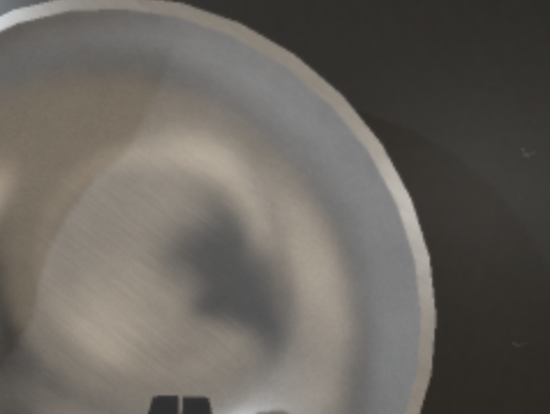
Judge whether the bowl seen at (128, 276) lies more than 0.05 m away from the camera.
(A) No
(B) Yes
(B) Yes
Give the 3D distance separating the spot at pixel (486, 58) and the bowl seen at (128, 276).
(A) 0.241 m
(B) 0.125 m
(B) 0.125 m
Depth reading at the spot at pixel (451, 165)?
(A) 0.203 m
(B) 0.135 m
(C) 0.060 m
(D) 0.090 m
(B) 0.135 m
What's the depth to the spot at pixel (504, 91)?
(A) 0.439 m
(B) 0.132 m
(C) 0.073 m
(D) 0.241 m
(B) 0.132 m
